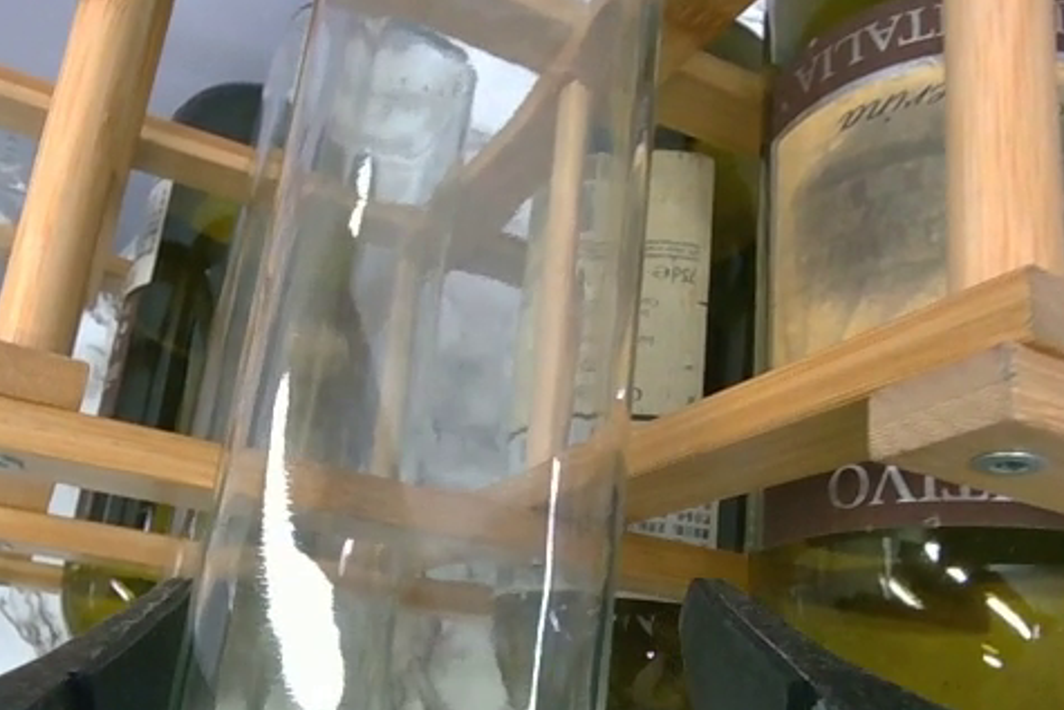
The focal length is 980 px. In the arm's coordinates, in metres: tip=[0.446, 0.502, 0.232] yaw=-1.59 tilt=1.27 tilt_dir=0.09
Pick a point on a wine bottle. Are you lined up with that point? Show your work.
Wine bottle: pixel (700, 225)
Where the gripper would land if lowered vertically: (450, 599)
Gap right in the picture ≈ 0.036 m
Gap up in the picture ≈ 0.120 m
Picture right, in the arm's axes = (cos(yaw), sin(yaw)) = (cos(-1.59), sin(-1.59)) = (-0.019, -1.000)
Picture up, in the arm's axes = (-sin(yaw), cos(yaw)) = (1.000, -0.019)
Move = gap right × picture right + gap up × picture up = 0.036 × (-0.019, -1.000) + 0.120 × (1.000, -0.019) = (0.119, -0.038) m
Goal = tip + move = (0.446, 0.502) + (0.119, -0.038) = (0.565, 0.464) m
Length of the move = √(0.119² + (-0.038)²) = 0.125 m
Lined up (within 0.02 m)? 0.125 ≥ 0.02, so no
